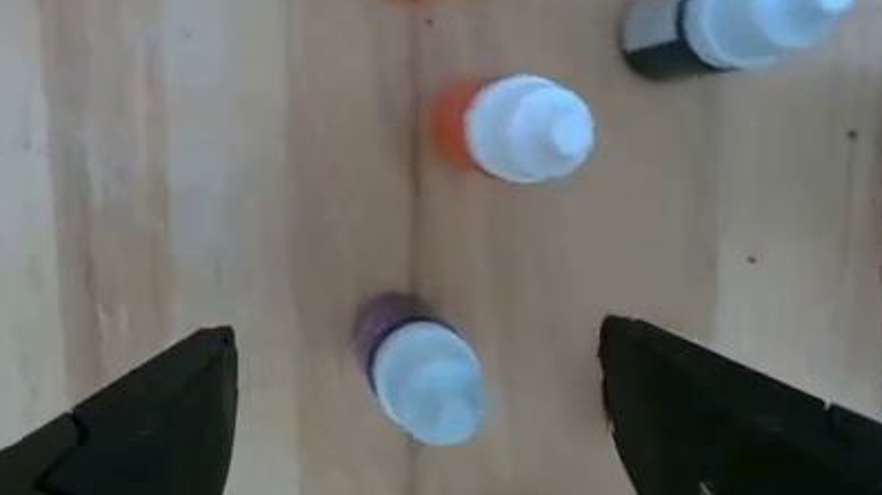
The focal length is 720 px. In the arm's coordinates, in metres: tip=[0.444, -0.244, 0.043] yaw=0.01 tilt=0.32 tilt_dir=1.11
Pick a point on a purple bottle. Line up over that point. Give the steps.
Purple bottle: pixel (423, 371)
Spot straight below the gripper: (392, 316)
Gap right in the image ≈ 0.002 m
Gap up in the image ≈ -0.006 m
Image right, in the arm's axes = (cos(yaw), sin(yaw)) = (cos(0.01), sin(0.01)) = (1.000, 0.010)
Image up, in the arm's axes = (-sin(yaw), cos(yaw)) = (-0.010, 1.000)
Move = gap right × image right + gap up × image up = 0.002 × (1.000, 0.010) + (-0.006) × (-0.010, 1.000) = (0.002, -0.006) m
Goal = tip + move = (0.444, -0.244) + (0.002, -0.006) = (0.446, -0.250) m
Length of the move = √(0.002² + (-0.006)²) = 0.006 m
Lined up before the move (within 0.02 m)? 0.006 < 0.02, so yes
